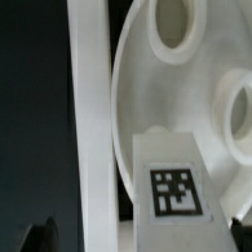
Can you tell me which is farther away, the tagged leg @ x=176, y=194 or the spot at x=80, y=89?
the spot at x=80, y=89
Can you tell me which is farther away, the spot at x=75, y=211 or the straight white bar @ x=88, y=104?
the spot at x=75, y=211
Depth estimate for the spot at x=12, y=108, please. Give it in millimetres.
148 mm
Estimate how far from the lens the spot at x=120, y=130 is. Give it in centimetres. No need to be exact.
14 cm
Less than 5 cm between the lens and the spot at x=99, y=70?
no
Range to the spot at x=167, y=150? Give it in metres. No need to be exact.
0.11 m
